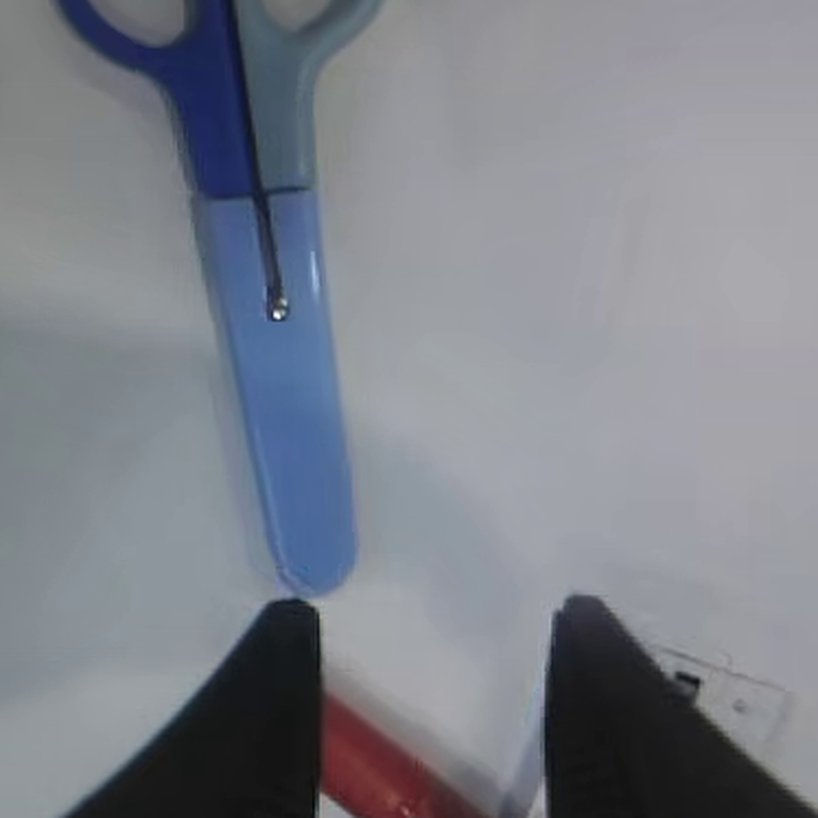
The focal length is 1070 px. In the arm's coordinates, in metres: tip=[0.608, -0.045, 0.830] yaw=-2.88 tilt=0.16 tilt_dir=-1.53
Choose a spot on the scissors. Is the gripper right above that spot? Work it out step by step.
Scissors: pixel (237, 77)
Spot straight below the gripper: (417, 487)
Offset right in the image ≈ -0.028 m
Offset up in the image ≈ 0.068 m
Image right, in the arm's axes = (cos(yaw), sin(yaw)) = (cos(-2.88), sin(-2.88)) = (-0.966, -0.259)
Image up, in the arm's axes = (-sin(yaw), cos(yaw)) = (0.259, -0.966)
Move = offset right * image right + offset up * image up = -0.028 * (-0.966, -0.259) + 0.068 * (0.259, -0.966) = (0.045, -0.058) m
Goal = tip + move = (0.608, -0.045) + (0.045, -0.058) = (0.653, -0.103) m
Length of the move = sqrt(0.045^2 + (-0.058)^2) = 0.073 m
Lined up (within 0.02 m)? 0.073 >= 0.02, so no
